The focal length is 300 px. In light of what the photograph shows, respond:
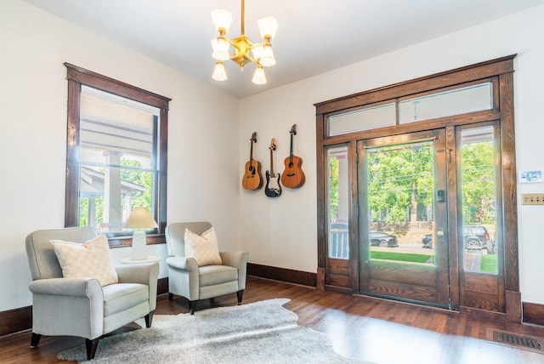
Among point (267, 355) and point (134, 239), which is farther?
point (134, 239)

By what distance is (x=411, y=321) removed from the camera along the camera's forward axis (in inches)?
119

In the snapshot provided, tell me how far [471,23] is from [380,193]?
209 centimetres

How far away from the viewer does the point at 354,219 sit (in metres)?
4.02

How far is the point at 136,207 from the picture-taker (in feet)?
10.9

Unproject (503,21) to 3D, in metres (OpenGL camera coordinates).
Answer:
(2.40, 1.66, -3.13)

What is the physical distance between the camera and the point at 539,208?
9.52 ft

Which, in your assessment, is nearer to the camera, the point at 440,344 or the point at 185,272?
the point at 440,344

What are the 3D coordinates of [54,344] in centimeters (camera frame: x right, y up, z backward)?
(-180, -135, -250)

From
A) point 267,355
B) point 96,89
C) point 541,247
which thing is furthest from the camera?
point 96,89

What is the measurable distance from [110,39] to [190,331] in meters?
3.34

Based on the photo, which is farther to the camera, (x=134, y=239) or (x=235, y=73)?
(x=235, y=73)

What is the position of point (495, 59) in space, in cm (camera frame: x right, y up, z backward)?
(231, 126, -312)

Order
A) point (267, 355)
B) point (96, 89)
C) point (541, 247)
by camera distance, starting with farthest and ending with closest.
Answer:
point (96, 89) → point (541, 247) → point (267, 355)

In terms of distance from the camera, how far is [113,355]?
2293mm

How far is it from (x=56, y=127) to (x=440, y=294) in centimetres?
446

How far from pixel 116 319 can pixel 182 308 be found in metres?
1.09

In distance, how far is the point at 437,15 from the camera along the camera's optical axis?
3.08 m

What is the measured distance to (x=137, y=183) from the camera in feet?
12.7

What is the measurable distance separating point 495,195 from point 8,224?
472cm

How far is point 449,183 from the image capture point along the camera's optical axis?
338cm

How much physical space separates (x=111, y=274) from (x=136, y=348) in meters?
0.70

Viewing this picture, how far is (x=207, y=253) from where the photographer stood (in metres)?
3.59
